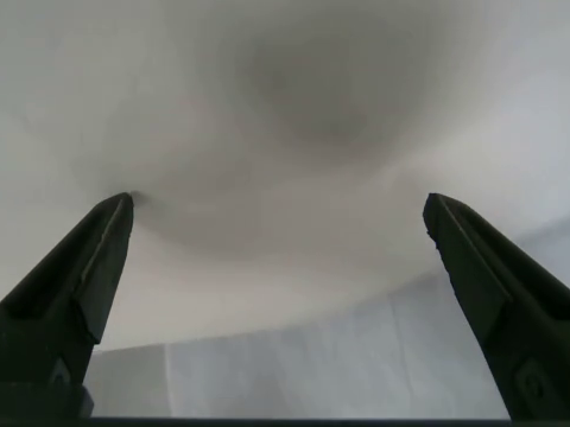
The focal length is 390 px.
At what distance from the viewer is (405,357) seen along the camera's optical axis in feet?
2.09

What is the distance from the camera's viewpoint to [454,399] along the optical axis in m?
0.59

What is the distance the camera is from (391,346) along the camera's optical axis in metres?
0.65

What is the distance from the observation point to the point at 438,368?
1.993 ft

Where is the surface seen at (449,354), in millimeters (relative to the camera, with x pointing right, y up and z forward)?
(245, -212, 603)

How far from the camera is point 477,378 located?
57.7cm

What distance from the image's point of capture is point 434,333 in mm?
619

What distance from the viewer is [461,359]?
0.59m

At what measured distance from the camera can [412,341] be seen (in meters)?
0.63

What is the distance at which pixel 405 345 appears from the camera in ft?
2.10
